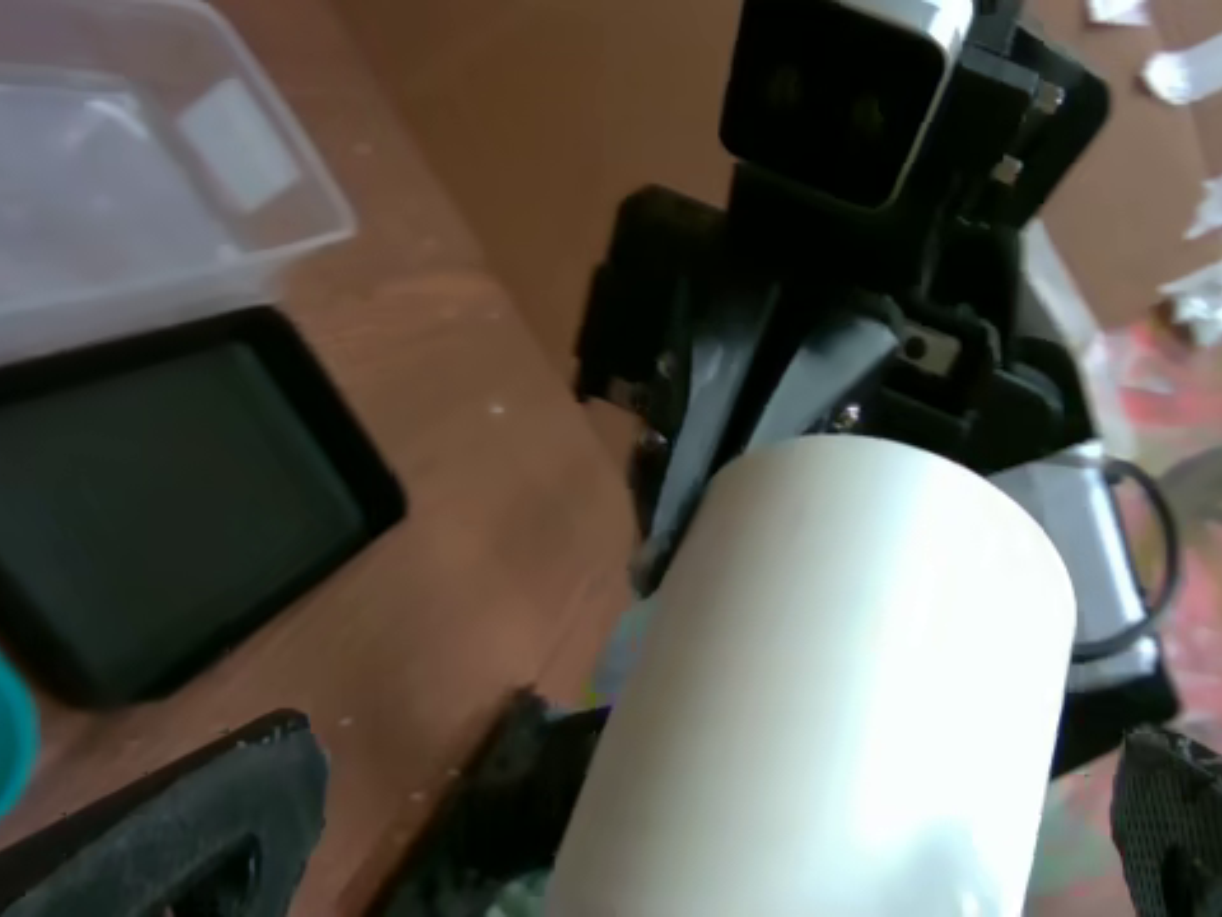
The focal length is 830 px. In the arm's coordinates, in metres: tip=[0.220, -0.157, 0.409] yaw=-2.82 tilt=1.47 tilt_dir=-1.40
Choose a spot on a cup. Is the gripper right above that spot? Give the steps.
Cup: pixel (846, 666)
Spot straight below the gripper: left of the picture
Error right in the picture ≈ 0.013 m
Error up in the picture ≈ 0.016 m
Picture right, in the arm's axes = (cos(yaw), sin(yaw)) = (cos(-2.82), sin(-2.82)) = (-0.949, -0.316)
Picture up, in the arm's axes = (-sin(yaw), cos(yaw)) = (0.316, -0.949)
Move = error right × picture right + error up × picture up = 0.013 × (-0.949, -0.316) + 0.016 × (0.316, -0.949) = (-0.007, -0.019) m
Goal = tip + move = (0.220, -0.157) + (-0.007, -0.019) = (0.213, -0.176) m
Distance to move = √((-0.007)² + (-0.019)²) = 0.02025 m
Lined up (within 0.02 m)? 0.02025 ≥ 0.02, so no
